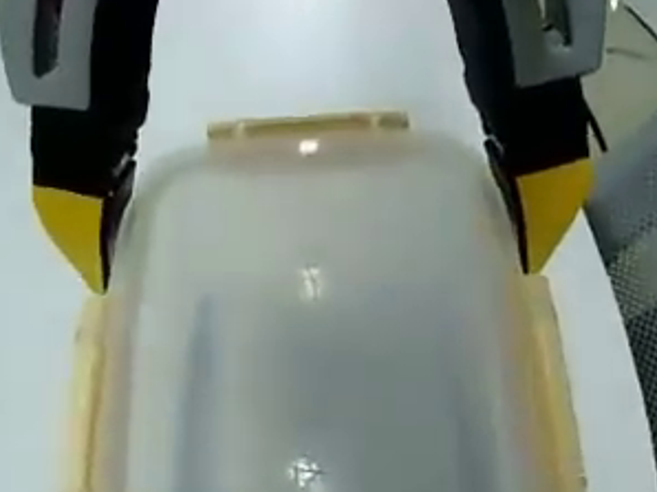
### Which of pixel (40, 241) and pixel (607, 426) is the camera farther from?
pixel (40, 241)

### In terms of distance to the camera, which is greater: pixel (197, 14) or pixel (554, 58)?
pixel (197, 14)

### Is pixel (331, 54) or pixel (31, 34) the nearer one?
pixel (31, 34)

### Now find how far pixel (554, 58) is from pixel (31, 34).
about 126 mm

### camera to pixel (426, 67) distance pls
about 285 mm

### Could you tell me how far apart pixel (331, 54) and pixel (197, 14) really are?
about 138 mm

